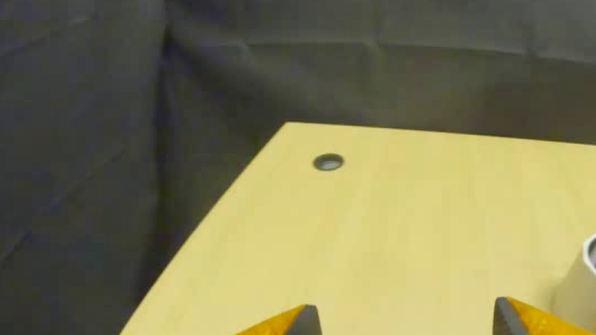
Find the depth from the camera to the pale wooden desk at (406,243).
about 428 millimeters
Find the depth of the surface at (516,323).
about 102 millimeters
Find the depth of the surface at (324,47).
about 751 millimeters
